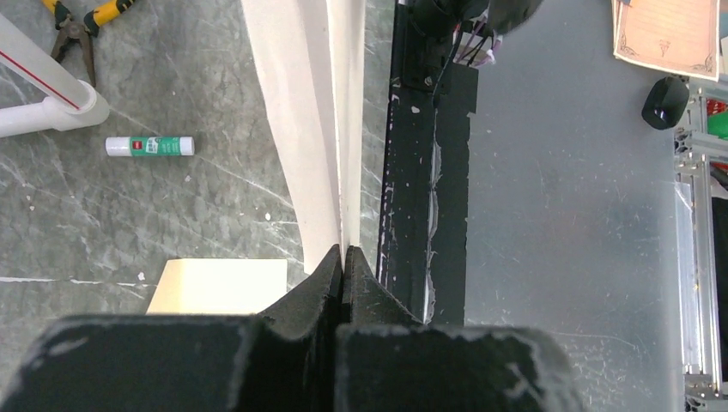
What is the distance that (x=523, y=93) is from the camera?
0.539 m

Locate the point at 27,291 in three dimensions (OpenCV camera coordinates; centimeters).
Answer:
(-32.4, 8.0, 35.5)

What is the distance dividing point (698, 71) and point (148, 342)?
85.2cm

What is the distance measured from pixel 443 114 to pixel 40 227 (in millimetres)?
471

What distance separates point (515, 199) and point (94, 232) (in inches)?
19.98

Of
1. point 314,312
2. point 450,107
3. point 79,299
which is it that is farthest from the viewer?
point 450,107

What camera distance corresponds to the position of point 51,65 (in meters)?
0.286

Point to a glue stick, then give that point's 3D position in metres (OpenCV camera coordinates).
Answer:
[151,145], at (-0.220, -0.065, 0.382)

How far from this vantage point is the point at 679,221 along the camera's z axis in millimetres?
600

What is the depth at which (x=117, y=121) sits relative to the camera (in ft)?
1.287

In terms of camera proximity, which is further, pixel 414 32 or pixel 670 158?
pixel 670 158

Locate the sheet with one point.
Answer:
(312, 129)

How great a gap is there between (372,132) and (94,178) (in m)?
0.311

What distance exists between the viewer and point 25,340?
350 mm

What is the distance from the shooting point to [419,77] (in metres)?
0.487

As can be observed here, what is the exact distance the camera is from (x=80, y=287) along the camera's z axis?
366 mm

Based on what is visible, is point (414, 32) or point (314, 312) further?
point (414, 32)

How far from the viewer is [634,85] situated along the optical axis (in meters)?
0.603

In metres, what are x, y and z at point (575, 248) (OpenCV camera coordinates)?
(0.309, 0.058, 0.535)
